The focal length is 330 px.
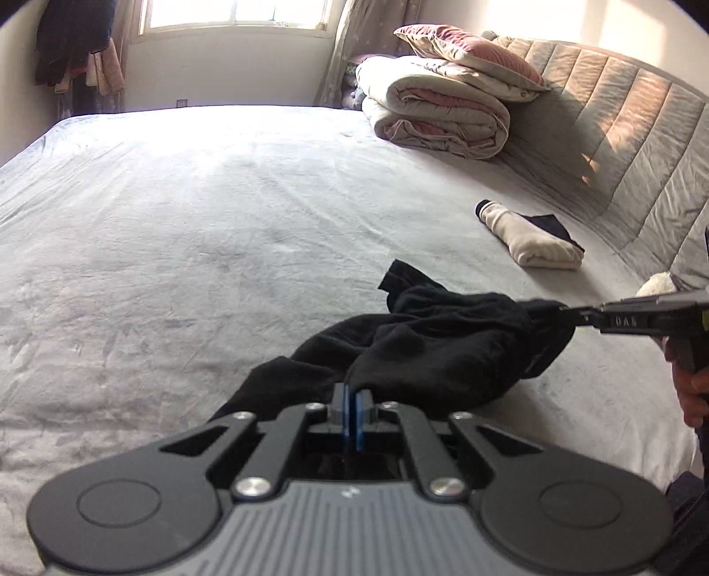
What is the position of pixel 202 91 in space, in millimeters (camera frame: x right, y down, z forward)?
(-1072, -1612, 1847)

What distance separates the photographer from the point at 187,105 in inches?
74.16

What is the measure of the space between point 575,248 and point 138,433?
29.16 inches

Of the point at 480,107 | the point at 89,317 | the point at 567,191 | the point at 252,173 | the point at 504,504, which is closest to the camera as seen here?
the point at 504,504

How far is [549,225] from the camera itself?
59.9cm

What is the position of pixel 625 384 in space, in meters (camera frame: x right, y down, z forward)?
(0.420, 0.109, 0.365)

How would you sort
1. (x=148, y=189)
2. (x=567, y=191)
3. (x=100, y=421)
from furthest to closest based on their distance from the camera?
(x=567, y=191) → (x=148, y=189) → (x=100, y=421)

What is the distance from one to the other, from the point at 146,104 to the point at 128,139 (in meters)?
1.627

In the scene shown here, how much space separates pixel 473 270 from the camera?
496mm

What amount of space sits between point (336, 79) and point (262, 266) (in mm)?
2194

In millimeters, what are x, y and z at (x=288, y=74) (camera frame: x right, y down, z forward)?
(-449, -1744, 1939)

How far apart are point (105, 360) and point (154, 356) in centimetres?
5.6

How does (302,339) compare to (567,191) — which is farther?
(567,191)

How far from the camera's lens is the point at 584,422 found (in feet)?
1.009

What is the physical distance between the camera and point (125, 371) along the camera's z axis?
257mm

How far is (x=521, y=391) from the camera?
13.05 inches

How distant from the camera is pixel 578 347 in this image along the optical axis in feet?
1.326

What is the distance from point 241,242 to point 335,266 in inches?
5.35

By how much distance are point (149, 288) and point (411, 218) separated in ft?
1.479

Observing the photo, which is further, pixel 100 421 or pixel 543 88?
pixel 543 88

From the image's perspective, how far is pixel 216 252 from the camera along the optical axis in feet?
1.347

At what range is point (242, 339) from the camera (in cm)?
31.9
